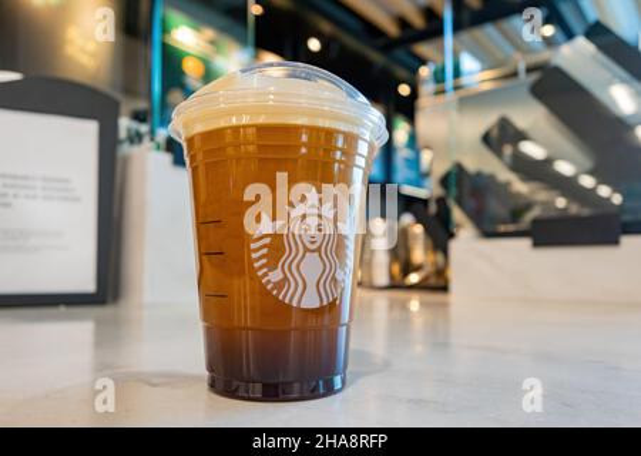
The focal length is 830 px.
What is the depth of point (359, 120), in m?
0.40
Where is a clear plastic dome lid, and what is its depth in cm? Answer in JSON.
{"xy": [278, 101], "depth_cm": 38.6}
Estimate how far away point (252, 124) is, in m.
0.39
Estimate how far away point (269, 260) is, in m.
0.38
